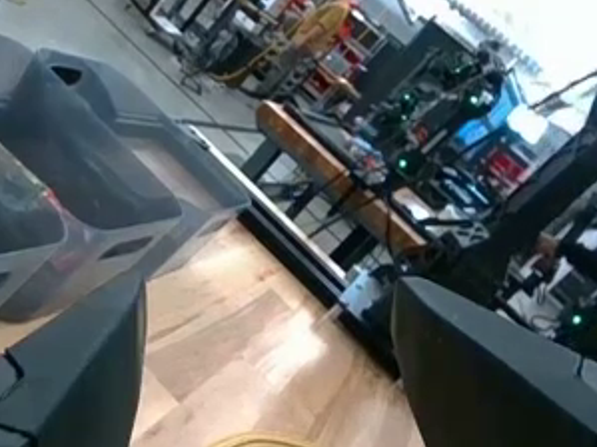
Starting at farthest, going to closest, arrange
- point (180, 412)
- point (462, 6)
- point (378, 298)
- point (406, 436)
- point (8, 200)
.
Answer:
point (462, 6)
point (378, 298)
point (406, 436)
point (180, 412)
point (8, 200)

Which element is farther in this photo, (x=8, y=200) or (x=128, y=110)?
(x=128, y=110)

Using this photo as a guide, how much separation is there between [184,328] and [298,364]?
5.56 inches

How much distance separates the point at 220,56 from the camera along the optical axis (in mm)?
4146

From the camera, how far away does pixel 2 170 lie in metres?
0.332

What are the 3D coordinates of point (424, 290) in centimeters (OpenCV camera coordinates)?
(1.8, 1.0, 10.0)

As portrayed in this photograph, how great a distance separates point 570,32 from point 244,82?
2173 mm

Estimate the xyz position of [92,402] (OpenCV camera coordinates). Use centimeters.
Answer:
(-2.4, 2.1, 7.3)

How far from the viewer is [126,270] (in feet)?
1.460

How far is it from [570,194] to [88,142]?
19.96 inches

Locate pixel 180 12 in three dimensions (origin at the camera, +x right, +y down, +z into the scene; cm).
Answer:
(-78.5, -139.4, 416.4)

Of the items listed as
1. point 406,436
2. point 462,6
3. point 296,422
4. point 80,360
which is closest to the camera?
point 80,360

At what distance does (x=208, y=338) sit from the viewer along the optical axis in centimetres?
51.9

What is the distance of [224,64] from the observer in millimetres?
4175

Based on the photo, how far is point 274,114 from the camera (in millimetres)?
1151

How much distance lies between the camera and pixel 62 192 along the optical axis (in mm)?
473

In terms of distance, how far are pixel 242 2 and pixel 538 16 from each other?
1976 millimetres

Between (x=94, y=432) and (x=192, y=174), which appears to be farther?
(x=192, y=174)

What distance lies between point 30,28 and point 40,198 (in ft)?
11.177

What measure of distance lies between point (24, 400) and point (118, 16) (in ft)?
14.702

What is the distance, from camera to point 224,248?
70.3 cm

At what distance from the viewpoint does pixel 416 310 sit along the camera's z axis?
9.9 cm

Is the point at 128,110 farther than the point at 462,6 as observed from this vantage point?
No
